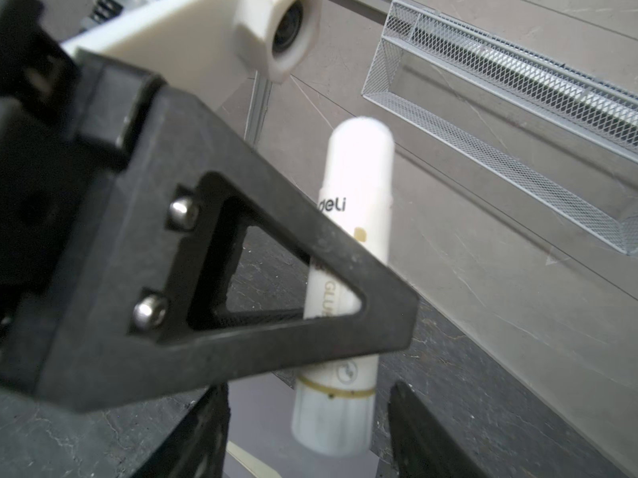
Question: Could you figure out which of the point at <344, 160> and the point at <253, 448> is farther away?
A. the point at <344, 160>
B. the point at <253, 448>
Answer: B

Question: Depth to the glue stick at pixel <358, 177>, please.
A. 8.3 centimetres
B. 4.3 centimetres
C. 16.3 centimetres
Answer: A

Question: For this image, determine the depth of the point at <372, 360>.
A. 12.0 centimetres
B. 7.7 centimetres
C. 28.9 centimetres
D. 18.6 centimetres
Answer: B

Question: what's the real distance the point at <372, 360> to the glue stick at pixel <358, 177>
A. 5.1 centimetres
B. 2.9 centimetres
Answer: A

Question: What is the depth value of the point at <595, 84>?
A. 4.5 centimetres
B. 37.4 centimetres
C. 18.5 centimetres
D. 9.1 centimetres
Answer: B

Question: How far is it from the point at <501, 280> over to the point at <344, 160>?
A. 95.4 centimetres
B. 57.9 centimetres
C. 157.1 centimetres
Answer: B

Question: If I drew a straight line from the point at <544, 288> to the point at <253, 448>, how long would it be?
A. 25.9 centimetres
B. 54.2 centimetres
C. 113.4 centimetres
D. 237.4 centimetres
Answer: B

